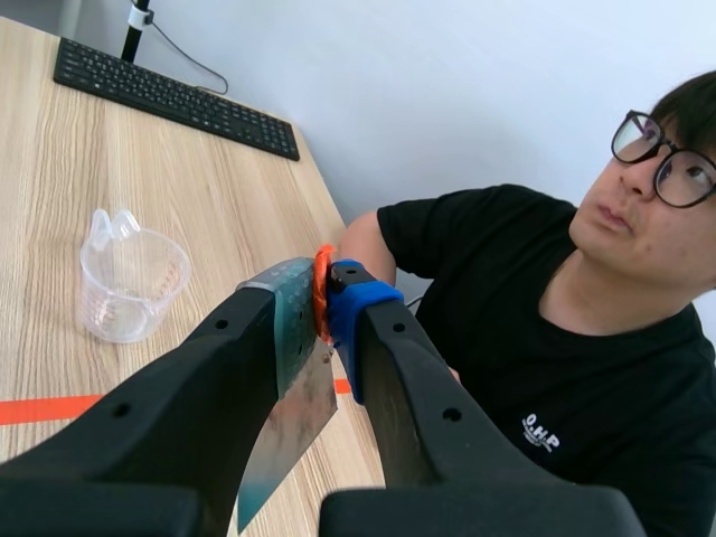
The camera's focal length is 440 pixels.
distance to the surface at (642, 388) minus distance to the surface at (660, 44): -242mm
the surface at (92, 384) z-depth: 393mm
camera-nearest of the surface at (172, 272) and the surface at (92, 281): the surface at (92, 281)
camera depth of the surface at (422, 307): 724mm
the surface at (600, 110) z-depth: 809mm
